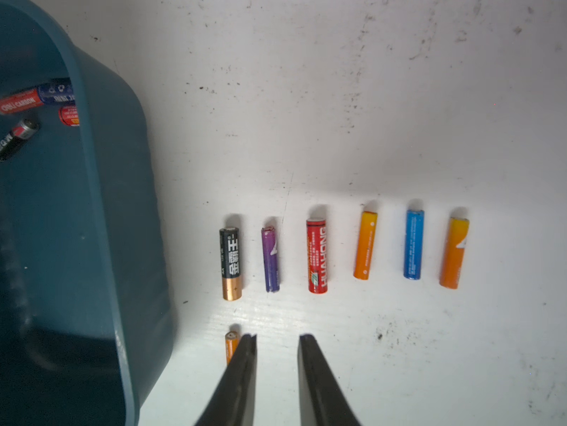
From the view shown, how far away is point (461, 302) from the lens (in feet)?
0.558

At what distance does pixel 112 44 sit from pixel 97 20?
18 millimetres

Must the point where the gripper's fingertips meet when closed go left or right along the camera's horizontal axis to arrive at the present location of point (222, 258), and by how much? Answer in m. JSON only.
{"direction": "left", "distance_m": 0.038}

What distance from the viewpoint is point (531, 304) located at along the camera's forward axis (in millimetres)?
167

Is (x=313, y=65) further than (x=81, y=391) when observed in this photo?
No

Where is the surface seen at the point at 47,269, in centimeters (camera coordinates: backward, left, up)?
(-18.5, 19.3, -4.3)

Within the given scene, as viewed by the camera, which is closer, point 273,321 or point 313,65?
point 313,65

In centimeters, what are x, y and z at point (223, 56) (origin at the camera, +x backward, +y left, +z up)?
(-15.7, 4.1, 9.7)

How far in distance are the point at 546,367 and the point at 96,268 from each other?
13.10 inches

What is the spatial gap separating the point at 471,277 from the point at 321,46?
6.83 inches

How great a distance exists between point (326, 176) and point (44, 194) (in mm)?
215

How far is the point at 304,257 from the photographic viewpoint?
172mm

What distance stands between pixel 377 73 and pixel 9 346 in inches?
13.30

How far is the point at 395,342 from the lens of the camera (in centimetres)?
17.7

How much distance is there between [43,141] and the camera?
168 millimetres

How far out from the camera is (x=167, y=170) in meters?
0.169

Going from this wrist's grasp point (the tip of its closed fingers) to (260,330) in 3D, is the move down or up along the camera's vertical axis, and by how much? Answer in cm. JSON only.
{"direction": "down", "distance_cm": 3.3}

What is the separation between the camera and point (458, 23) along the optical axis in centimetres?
14.8

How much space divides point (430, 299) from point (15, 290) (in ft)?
1.067

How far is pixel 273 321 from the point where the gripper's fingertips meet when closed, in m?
0.089

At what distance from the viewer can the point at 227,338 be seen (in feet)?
0.579

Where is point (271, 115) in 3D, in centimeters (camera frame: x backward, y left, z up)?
(-16.0, 0.8, 6.1)

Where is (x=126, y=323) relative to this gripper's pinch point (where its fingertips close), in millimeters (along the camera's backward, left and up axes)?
(-27, 79, -4)

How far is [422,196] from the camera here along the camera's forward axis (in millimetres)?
162
